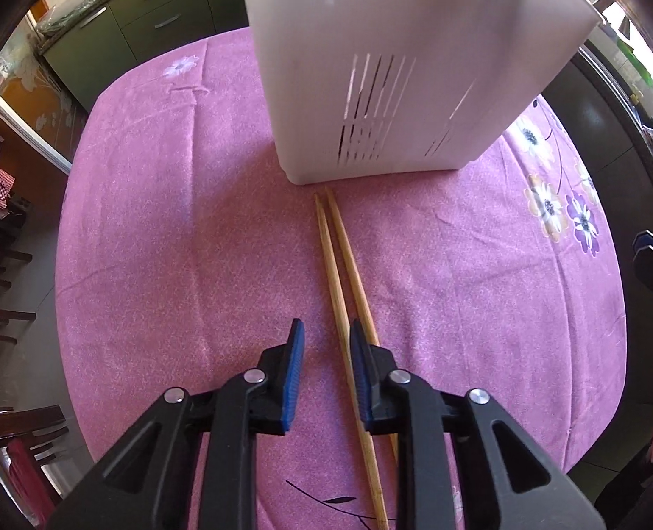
Which is closer to where the photo was taken from, the spot at (x=301, y=444) or the spot at (x=265, y=62)?
=> spot at (x=265, y=62)
With the spot at (x=233, y=453) as zero, what's the depth of the spot at (x=386, y=226)? Give it in cm. Just the number.
=> 10.6
How much is the distance from the spot at (x=268, y=259) to the spot at (x=204, y=114)? Give it in cm. Just the number.
=> 13.6
Please tell me the depth of the spot at (x=189, y=408) as seen from the camera. Give it in cm. Just the number.
=> 6.3
What distance is the spot at (x=268, y=259) from the camera at? Give it in cm. Just the number.
=> 14.5
distance from the spot at (x=265, y=62) to the spot at (x=189, y=408)? Give it in cm. Just the number.
=> 11.3
How distant is the spot at (x=301, y=444) from the spot at (x=233, y=453)? Give it in cm. Just the number.
=> 9.8
Estimate depth: the spot at (x=204, y=114). Give it in cm. Just the number.
=> 16.7
